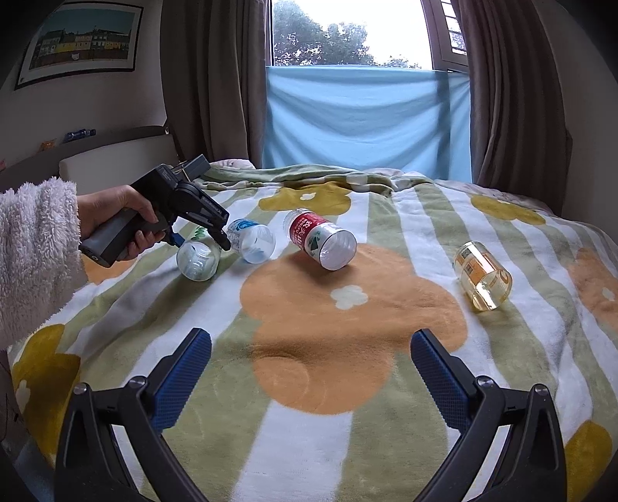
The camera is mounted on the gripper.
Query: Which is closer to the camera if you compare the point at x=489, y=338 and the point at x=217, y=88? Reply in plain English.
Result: Should be the point at x=489, y=338.
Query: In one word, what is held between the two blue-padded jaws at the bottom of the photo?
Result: Nothing
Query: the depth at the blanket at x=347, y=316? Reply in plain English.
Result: Around 25 cm.
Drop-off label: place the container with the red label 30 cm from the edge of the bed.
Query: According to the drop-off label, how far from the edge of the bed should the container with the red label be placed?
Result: It should be placed 30 cm from the edge of the bed.
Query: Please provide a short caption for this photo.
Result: Clear containers lying on a floral bedspread
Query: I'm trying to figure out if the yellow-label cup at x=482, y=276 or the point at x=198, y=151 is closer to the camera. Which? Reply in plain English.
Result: The closer one is the yellow-label cup at x=482, y=276.
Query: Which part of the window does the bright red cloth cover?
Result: The lower part; the cloth is light blue.
